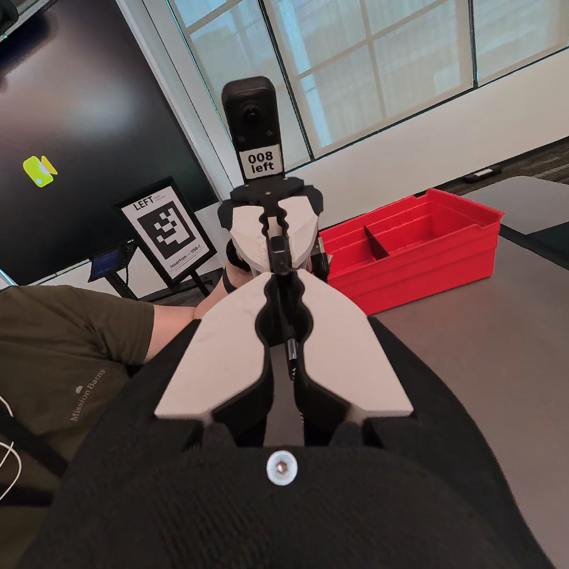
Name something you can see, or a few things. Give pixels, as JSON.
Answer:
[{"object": "usb-c cable", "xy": [291, 350]}]

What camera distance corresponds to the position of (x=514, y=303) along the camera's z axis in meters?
0.34

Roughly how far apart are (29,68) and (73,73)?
0.20m

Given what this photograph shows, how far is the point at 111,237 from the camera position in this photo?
159.8 centimetres

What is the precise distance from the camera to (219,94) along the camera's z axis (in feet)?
8.24

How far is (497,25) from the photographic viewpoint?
2.15 meters

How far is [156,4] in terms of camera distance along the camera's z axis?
217.8cm

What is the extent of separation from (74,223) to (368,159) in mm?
2536

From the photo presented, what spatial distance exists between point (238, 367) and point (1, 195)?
7.338ft

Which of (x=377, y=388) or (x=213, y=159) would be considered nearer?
(x=377, y=388)

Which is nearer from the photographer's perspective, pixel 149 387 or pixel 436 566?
pixel 436 566

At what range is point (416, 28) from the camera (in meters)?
2.21

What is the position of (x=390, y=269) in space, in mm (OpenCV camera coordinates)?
(158, -22, 381)

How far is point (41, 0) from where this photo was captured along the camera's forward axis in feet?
7.02

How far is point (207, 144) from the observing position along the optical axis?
2.58 meters

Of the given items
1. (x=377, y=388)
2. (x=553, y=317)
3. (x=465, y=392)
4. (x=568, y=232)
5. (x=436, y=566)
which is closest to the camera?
(x=436, y=566)

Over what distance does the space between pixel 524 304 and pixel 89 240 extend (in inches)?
79.47

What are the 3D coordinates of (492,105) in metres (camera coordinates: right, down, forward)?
(1.887, -1.622, 2.342)
